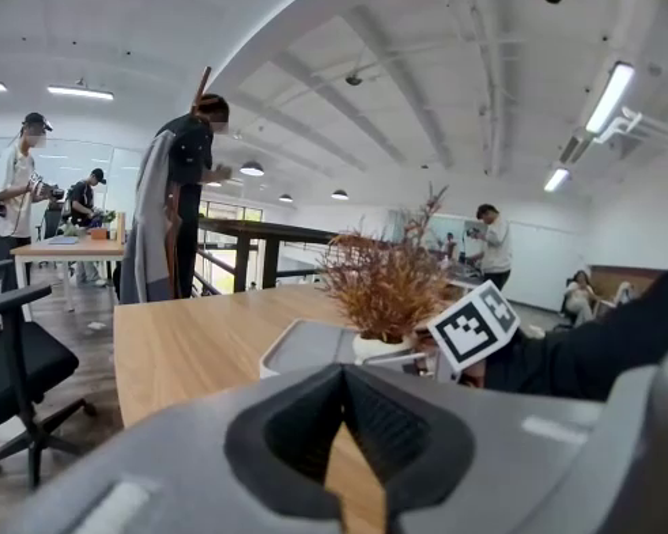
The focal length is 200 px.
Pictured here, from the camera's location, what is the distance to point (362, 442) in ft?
0.269

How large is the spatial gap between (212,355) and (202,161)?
74.8 centimetres

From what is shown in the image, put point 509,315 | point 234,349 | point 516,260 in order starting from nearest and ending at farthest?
point 509,315 → point 234,349 → point 516,260

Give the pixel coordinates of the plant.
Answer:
[387,286]

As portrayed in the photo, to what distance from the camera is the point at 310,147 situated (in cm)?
459.3

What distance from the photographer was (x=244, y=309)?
52.9 centimetres

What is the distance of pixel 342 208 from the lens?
575.4 cm

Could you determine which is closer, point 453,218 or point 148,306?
point 148,306

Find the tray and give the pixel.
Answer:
[297,347]

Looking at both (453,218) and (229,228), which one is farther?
(453,218)

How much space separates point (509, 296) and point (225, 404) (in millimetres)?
5940

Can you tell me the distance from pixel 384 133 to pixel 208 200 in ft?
15.758

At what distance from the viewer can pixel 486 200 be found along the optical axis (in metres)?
4.265

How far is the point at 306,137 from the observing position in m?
4.096

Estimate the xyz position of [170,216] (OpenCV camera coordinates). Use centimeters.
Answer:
(-65.3, -20.1, 67.5)

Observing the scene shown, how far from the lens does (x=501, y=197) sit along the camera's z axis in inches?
160.52

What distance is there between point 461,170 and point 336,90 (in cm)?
366.7

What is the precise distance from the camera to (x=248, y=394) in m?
0.069

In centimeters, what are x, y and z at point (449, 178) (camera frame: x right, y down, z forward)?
(298.2, -227.0, 462.8)
